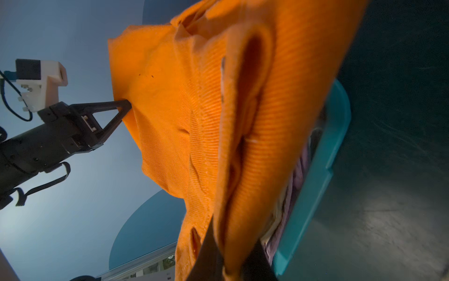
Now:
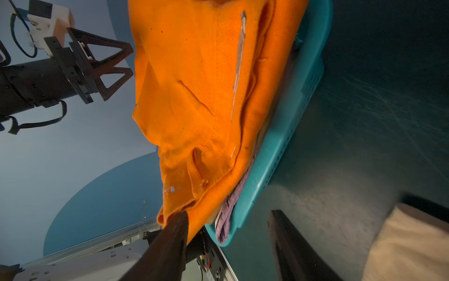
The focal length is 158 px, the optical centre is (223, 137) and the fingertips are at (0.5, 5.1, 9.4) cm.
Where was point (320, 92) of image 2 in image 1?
[350, 135]
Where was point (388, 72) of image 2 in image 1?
[422, 123]
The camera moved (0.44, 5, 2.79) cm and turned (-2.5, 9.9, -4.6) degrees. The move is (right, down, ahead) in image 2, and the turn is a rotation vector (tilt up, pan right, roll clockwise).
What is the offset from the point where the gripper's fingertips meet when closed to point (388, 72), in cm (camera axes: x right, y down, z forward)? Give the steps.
Same point in image 1: (422, 123)
Lens distortion: small
Corrected for the turn = (422, 123) rotated by (2.5, -9.9, 4.6) degrees = (365, 131)
Disparity in y = 131 - 72 = 59 px
Pixels from centre = 131 - 137 = -6 px
Depth = (focal length * move down - pixels from centre * move ahead) / disparity = (158 * 5 - (-6) * 2.79) / 59 = (790 - (-16.74)) / 59 = 806.74 / 59 = 13.7 cm
Right of the camera: about 14.4 cm
Down from the camera: about -5.3 cm
Offset = (right, down, depth) - fingertips = (14.4, -5.3, 13.7) - (0.5, 5.1, 9.4) = (13.9, -10.4, 4.3) cm
If I closed now, would that point be between the fingertips? no
